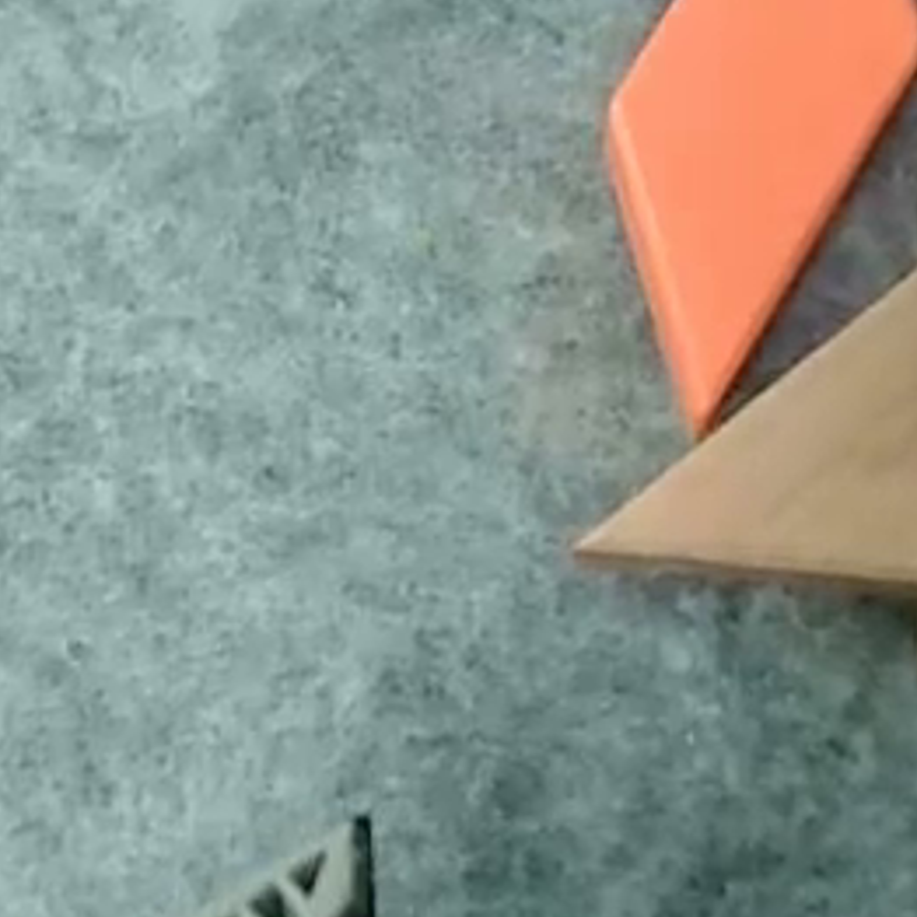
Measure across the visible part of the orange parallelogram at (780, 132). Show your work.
True span ≈ 2.4 cm
Edges: (637, 49), (858, 178)
Span in the image = √((858 − 637)² + (178 − 49)²) = 256 px
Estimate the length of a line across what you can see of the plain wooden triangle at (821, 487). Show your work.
True span ≈ 2.2 cm
Edges: (751, 399), (908, 596)
Span in the image = √((908 − 751)² + (596 − 399)²) = 252 px
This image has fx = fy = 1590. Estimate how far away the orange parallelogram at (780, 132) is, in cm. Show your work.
Depth = focal length × true span / span in the image = 1590 × 2.4 / 256 = 14.9 cm
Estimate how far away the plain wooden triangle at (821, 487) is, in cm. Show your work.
Depth = focal length × true span / span in the image = 1590 × 2.2 / 252 = 13.9 cm
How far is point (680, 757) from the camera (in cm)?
13.9
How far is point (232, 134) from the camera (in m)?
0.154
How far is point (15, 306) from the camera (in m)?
0.149
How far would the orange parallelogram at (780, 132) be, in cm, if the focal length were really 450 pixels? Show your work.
Depth = focal length × true span / span in the image = 450 × 2.4 / 256 = 4.2 cm
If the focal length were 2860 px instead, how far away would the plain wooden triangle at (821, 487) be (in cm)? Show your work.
Depth = focal length × true span / span in the image = 2860 × 2.2 / 252 = 25.0 cm
